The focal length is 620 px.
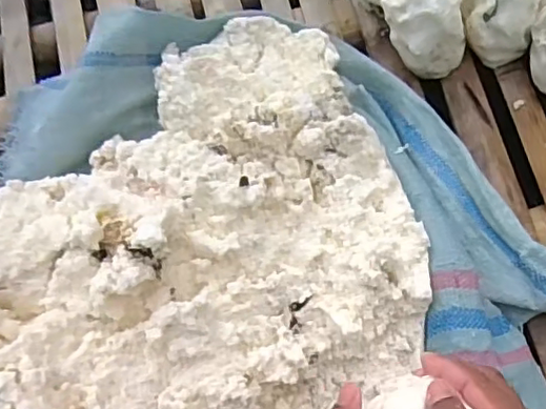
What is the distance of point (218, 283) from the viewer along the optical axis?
24.11 inches

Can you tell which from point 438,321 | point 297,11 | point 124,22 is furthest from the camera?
point 297,11

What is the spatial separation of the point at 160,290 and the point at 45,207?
13.0 centimetres

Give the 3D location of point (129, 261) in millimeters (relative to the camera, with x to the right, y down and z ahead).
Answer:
(-121, 52, 577)

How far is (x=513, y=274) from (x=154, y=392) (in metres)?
0.35

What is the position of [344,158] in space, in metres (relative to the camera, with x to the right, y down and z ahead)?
(0.074, -0.046, 0.631)

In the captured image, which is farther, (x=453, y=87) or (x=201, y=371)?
(x=453, y=87)

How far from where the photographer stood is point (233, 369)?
0.58m

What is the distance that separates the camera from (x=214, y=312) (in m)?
0.59

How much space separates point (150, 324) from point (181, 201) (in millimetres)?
120

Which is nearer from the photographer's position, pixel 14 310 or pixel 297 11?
pixel 14 310

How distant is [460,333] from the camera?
21.00 inches

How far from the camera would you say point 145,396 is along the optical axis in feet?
1.88

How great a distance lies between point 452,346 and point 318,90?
31.1cm

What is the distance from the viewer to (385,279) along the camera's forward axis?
56.1 centimetres

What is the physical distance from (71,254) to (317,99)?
11.06 inches

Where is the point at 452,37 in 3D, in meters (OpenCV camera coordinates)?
(0.195, -0.180, 0.662)

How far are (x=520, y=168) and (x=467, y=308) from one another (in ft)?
0.69

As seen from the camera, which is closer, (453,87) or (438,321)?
(438,321)

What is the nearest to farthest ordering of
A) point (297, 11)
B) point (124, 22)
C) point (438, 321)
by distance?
point (438, 321) < point (124, 22) < point (297, 11)

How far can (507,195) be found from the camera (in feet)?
2.11

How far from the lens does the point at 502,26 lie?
2.168ft

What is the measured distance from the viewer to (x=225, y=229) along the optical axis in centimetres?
62.5
